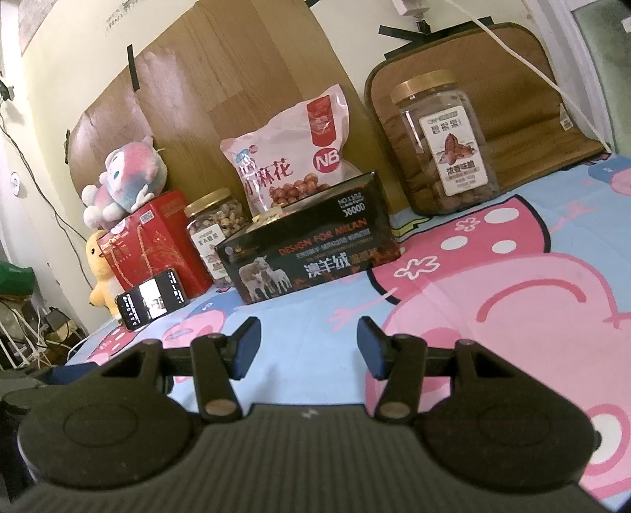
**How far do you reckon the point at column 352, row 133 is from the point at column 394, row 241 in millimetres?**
253 mm

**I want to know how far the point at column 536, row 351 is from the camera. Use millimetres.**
116 mm

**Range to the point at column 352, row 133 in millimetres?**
462 mm

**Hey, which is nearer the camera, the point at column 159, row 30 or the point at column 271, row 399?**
the point at column 271, row 399

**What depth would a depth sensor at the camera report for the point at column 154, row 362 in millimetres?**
72 mm

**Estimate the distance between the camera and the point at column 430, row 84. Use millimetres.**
282 mm

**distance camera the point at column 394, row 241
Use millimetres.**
293 mm

